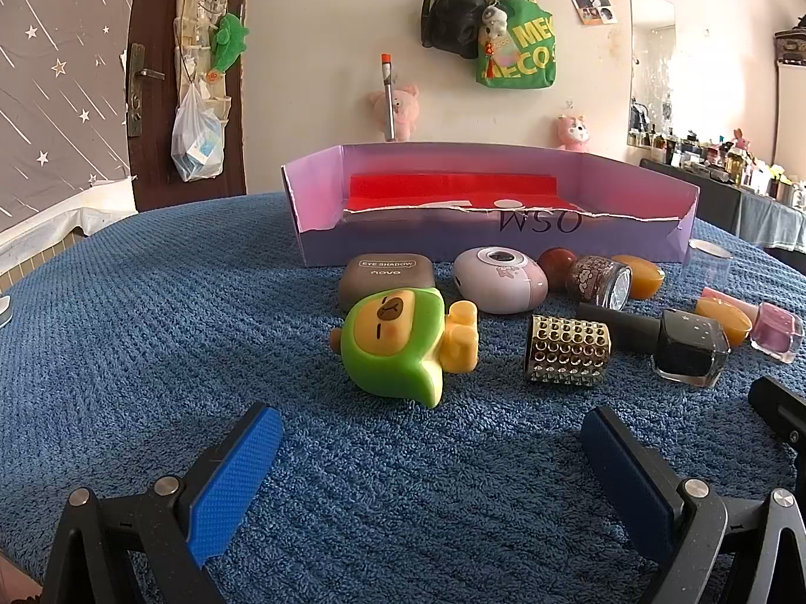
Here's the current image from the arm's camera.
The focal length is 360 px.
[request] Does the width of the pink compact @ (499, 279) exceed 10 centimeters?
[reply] No.
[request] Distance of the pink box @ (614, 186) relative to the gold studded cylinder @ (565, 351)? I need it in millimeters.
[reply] 319 millimeters.
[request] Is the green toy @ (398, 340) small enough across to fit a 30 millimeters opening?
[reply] No.
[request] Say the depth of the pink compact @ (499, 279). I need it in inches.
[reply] 6.7 inches.
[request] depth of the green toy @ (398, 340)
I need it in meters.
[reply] 0.113 meters.
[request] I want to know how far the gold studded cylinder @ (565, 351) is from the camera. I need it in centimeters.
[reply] 12.4 centimeters.
